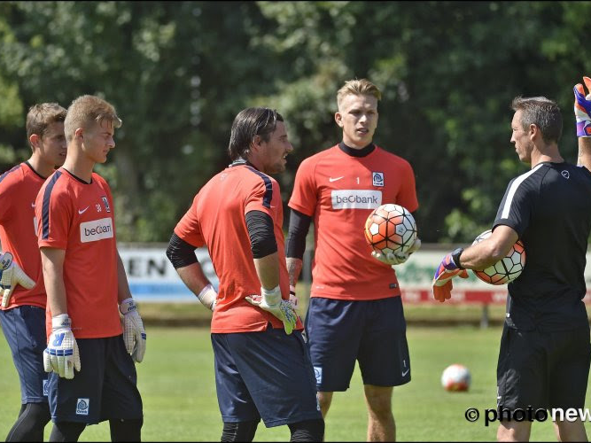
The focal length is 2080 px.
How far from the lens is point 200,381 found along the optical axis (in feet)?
84.9

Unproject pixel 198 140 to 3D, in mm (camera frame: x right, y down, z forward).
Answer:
(-2555, -2145, 54936)

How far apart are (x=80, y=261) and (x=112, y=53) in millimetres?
39414

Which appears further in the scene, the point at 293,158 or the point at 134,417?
the point at 293,158

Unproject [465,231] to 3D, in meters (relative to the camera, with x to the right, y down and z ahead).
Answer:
(3.91, 0.23, 47.69)

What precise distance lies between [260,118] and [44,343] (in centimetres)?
226

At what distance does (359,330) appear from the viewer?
14.6m

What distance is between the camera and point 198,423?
65.3 feet

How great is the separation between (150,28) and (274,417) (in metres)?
39.2

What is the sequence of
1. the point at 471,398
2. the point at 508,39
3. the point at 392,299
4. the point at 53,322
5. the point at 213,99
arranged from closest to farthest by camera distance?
the point at 53,322
the point at 392,299
the point at 471,398
the point at 508,39
the point at 213,99

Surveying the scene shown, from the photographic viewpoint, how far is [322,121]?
5153 centimetres

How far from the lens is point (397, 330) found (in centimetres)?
1470

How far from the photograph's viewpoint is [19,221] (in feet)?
43.7

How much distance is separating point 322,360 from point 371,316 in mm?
461

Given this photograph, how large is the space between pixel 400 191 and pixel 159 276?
2421 cm

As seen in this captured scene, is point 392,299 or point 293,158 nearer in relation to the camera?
point 392,299

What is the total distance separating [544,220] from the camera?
11681 millimetres

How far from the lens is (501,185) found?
46.8 m

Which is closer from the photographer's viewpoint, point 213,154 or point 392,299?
point 392,299

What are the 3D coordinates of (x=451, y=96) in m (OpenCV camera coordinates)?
(3.52, -2.83, 46.91)

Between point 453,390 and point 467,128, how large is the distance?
23427 millimetres

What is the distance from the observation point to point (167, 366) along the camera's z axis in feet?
94.2

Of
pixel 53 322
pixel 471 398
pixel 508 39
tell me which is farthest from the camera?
pixel 508 39
